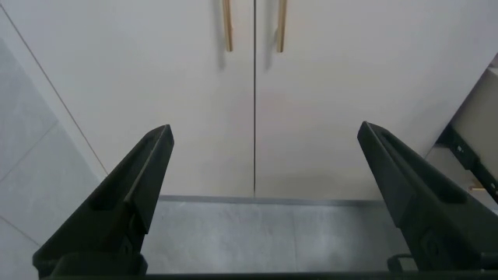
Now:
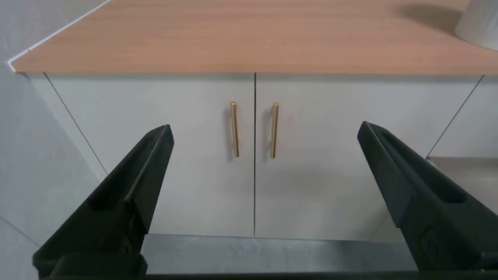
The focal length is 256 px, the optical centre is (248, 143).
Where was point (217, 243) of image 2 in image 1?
[209, 209]
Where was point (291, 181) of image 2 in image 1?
[302, 97]
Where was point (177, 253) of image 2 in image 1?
[161, 220]
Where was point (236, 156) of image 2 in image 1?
[230, 51]
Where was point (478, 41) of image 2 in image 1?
out of view
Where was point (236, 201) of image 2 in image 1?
[230, 138]
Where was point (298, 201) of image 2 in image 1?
[310, 134]
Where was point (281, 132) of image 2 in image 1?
[291, 0]
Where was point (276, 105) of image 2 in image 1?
out of view
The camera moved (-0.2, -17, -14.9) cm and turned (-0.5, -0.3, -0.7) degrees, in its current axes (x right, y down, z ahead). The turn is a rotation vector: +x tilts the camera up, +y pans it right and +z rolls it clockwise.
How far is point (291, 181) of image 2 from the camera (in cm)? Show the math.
Same point in image 1: (302, 97)
Lens distortion: small
Without the rotation = (302, 97) rotated by (0.5, 0.3, 0.7) degrees = (304, 95)
Shift in y = 95 - 181 = -86 px
Pixels from centre = 95 - 143 = -48 px
Depth = (focal length × move down - pixels from centre × move ahead) / shift = (256 × (-17) - (-48) × (-14.9)) / (-86) = (-4352 - 715.2) / (-86) = -5067.2 / (-86) = 58.9 cm
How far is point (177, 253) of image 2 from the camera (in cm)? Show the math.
Same point in image 1: (161, 220)
Lens distortion: small
Without the rotation = (161, 220) rotated by (0.5, 0.3, 0.7) degrees = (162, 216)
Shift in y = 216 - 253 = -37 px
Pixels from centre = 216 - 143 = 73 px
Depth = (focal length × move down - pixels from centre × move ahead) / shift = (256 × (-17) - 73 × (-14.9)) / (-37) = (-4352 - (-1087.7)) / (-37) = -3264.3 / (-37) = 88.2 cm
